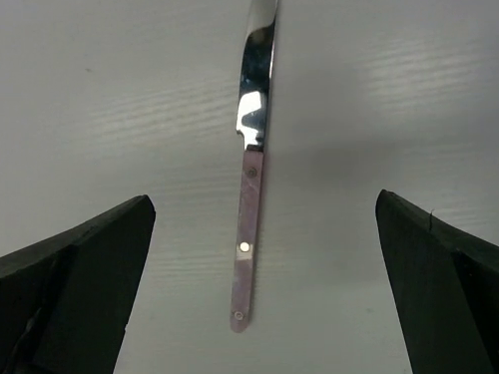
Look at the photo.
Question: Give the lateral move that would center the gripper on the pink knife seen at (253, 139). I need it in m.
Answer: 0.009 m to the left

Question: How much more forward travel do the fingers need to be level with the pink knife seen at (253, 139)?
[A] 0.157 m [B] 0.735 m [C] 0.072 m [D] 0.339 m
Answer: C

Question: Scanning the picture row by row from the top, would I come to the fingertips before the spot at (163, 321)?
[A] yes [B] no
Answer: A

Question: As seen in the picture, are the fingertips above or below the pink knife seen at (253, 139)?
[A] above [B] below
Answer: B

